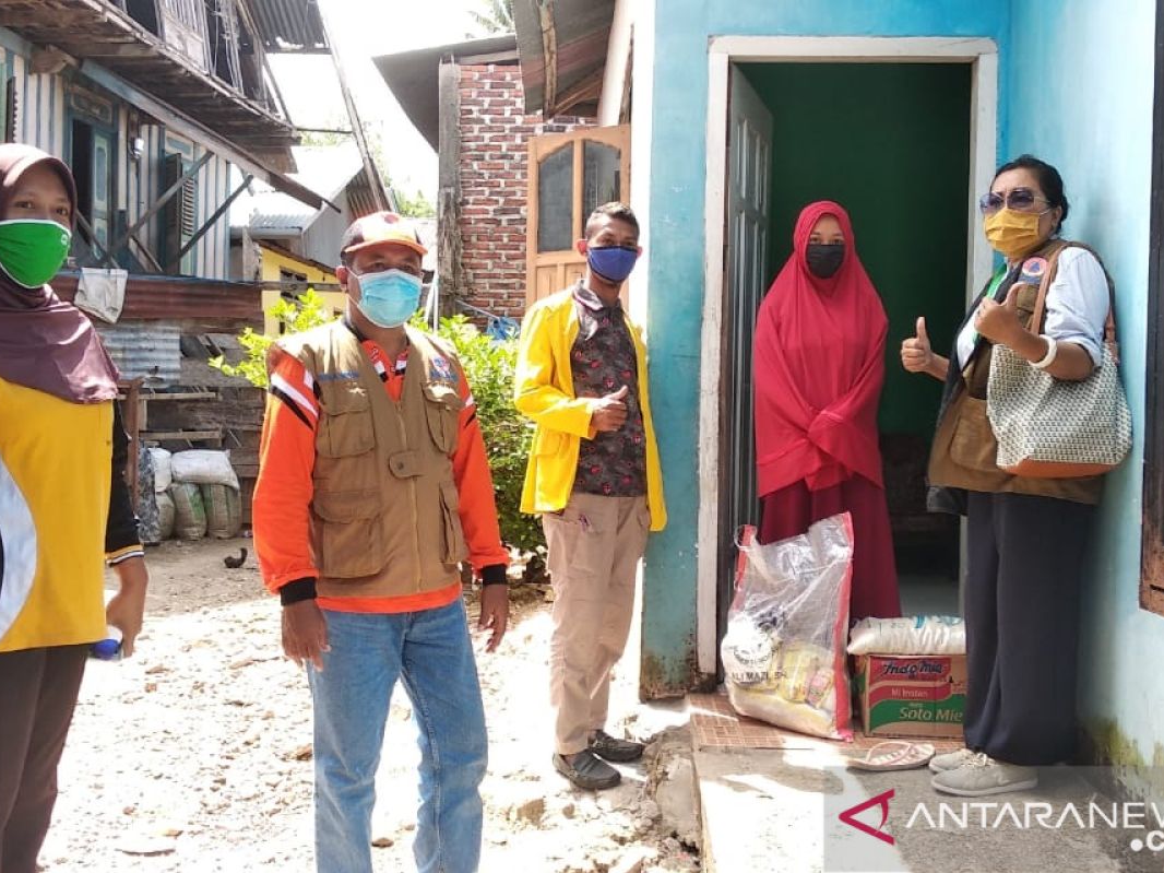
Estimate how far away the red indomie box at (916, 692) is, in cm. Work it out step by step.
Edges: (852, 697), (965, 697)
Physical size ≈ 39.1 cm
Size in the image = 965 - 852 = 113 px
Focal length ≈ 1080 px
Depth = focal length × physical size / size in the image = 1080 × 39.1 / 113 = 373.7 cm
